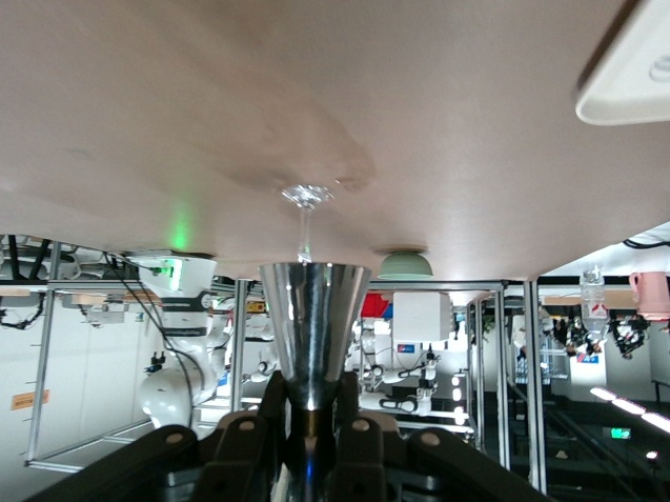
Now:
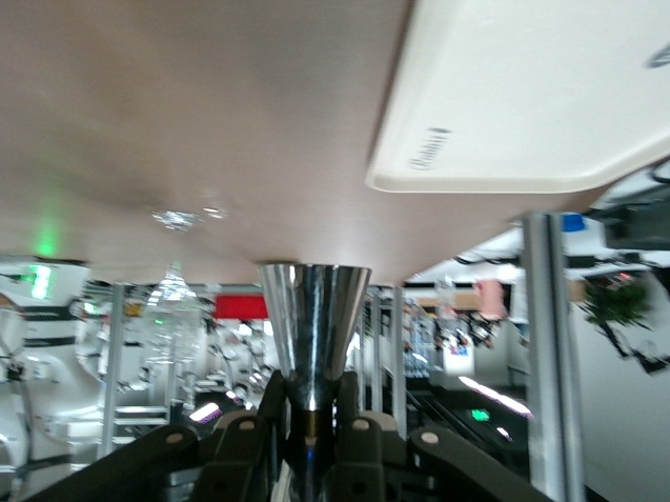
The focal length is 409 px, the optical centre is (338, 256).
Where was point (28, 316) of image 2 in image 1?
[166, 306]
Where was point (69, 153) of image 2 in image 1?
[202, 105]
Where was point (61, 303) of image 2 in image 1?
[193, 295]
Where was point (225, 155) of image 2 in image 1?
[381, 87]
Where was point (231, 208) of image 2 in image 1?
[366, 177]
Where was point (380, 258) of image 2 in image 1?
[523, 243]
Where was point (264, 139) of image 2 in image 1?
[440, 50]
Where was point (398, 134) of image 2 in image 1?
[662, 3]
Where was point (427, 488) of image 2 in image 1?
on the gripper
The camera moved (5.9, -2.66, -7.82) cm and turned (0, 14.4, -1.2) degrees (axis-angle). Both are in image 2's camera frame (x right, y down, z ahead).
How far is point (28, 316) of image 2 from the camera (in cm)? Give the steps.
Match in image 1: (166, 306)
Lens distortion: small
With the camera's turn undone = (166, 306) rotated by (0, -14.4, 1.2) degrees = (26, 309)
Shift in y = 309 − 316 = -7 px, too small to triangulate
Depth ≈ 97.2 cm
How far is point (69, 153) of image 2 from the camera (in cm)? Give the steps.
Match in image 1: (202, 105)
Lens distortion: small
With the camera's turn undone = (202, 105) rotated by (0, -14.4, 1.2) degrees = (78, 81)
Shift in y = 81 − 153 = -72 px
Pixels from centre = 81 − 256 = -175 px
Depth = (focal length × move down − pixels from centre × move ahead) / shift = (409 × (-2.66) − (-175) × (-7.82)) / (-72) = (-1087.94 − 1368.5) / (-72) = -2456.44 / (-72) = 34.1 cm
